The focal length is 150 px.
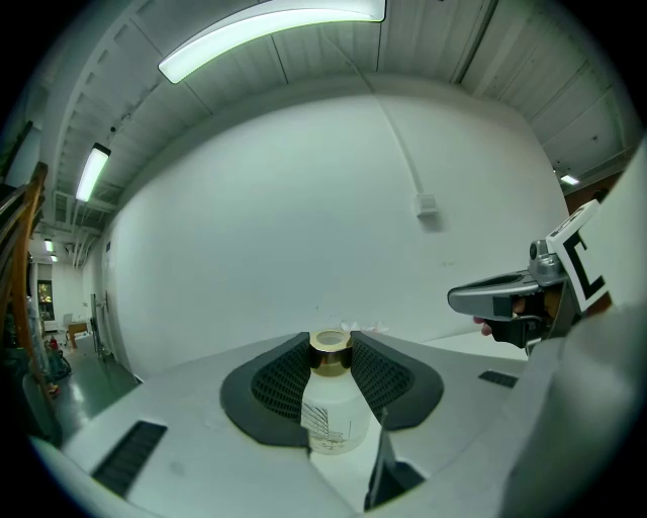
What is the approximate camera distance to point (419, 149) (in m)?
0.603

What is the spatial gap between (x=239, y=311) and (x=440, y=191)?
1.079 metres

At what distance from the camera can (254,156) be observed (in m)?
0.702

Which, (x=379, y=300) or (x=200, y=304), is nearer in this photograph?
(x=379, y=300)

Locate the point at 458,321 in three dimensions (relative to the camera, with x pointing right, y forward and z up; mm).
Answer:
(570, 510, -271)

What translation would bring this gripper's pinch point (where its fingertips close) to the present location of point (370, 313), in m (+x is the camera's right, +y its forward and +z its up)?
(0.164, 0.455, -0.159)

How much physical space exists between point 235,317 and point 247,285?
170 mm

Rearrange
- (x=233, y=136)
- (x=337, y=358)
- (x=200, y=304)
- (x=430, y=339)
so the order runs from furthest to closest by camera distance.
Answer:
(x=233, y=136) → (x=200, y=304) → (x=430, y=339) → (x=337, y=358)

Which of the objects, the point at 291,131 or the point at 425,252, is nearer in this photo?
the point at 425,252

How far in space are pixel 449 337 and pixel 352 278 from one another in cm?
49.6

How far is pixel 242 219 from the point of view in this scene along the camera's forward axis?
0.668m

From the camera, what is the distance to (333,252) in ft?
1.981

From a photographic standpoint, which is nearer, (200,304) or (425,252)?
(425,252)

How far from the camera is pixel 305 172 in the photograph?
2.143ft

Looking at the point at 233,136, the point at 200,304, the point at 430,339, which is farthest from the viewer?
the point at 233,136

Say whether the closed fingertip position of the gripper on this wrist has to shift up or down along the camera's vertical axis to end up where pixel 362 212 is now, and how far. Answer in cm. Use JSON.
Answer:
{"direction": "up", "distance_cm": 24.3}

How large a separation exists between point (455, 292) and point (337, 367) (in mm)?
160

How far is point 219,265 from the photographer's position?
661 millimetres

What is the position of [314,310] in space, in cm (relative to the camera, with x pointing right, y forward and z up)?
(-4.6, 59.1, -20.6)

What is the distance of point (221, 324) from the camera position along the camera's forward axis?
2.075 feet

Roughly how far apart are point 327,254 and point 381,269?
22.4 centimetres

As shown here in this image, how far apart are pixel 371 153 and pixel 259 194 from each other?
22.59 inches

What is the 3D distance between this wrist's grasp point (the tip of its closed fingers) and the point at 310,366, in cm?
3.4

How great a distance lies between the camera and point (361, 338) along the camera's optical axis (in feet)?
0.290

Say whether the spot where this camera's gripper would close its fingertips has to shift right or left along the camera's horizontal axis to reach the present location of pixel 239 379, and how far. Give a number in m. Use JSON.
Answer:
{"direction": "left", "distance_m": 0.042}

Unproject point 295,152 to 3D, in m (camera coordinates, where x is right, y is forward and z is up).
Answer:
(-0.156, 0.672, 0.539)

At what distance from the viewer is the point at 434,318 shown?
1.735 feet
